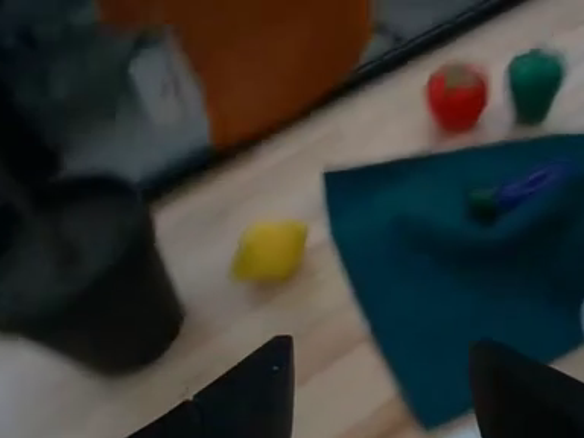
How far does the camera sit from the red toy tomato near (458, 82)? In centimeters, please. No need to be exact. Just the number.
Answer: 40
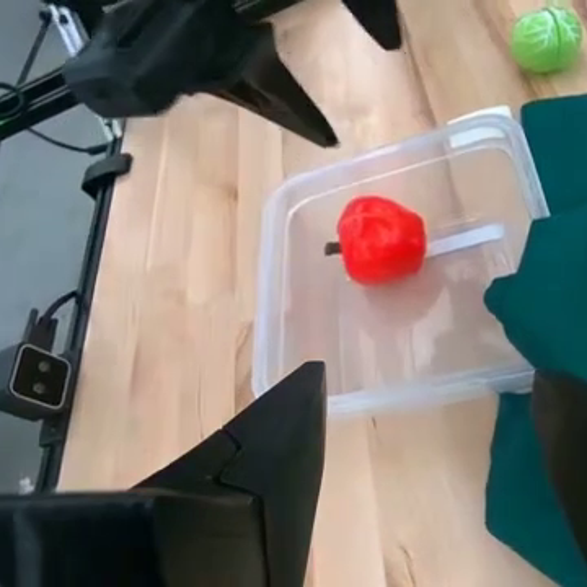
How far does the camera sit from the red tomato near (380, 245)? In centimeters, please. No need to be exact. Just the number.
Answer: 33
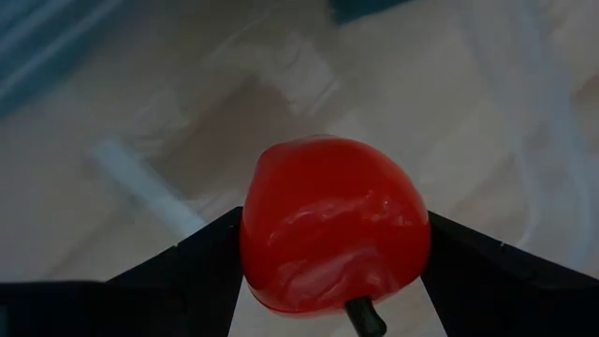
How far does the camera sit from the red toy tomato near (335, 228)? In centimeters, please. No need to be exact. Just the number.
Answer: 8
